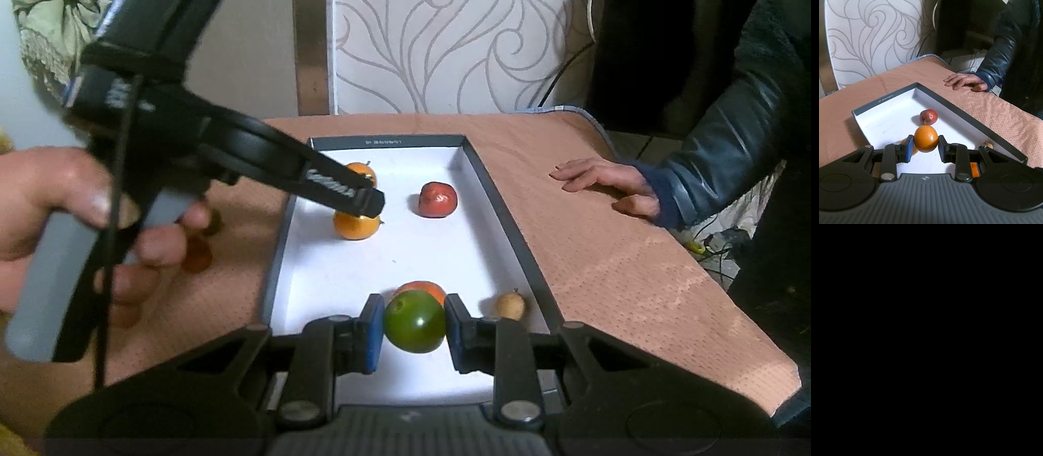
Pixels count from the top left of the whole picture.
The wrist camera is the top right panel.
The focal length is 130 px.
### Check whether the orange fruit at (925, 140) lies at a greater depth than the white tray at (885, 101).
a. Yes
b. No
b

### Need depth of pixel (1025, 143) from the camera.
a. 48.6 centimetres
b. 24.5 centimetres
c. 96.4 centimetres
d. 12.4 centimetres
b

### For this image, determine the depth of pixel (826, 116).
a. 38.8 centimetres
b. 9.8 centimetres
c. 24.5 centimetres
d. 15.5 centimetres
c

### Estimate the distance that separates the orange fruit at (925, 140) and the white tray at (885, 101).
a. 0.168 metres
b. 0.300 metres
a

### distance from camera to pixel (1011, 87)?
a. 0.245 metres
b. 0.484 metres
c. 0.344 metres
b

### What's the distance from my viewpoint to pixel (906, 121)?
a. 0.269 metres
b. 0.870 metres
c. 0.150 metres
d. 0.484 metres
a

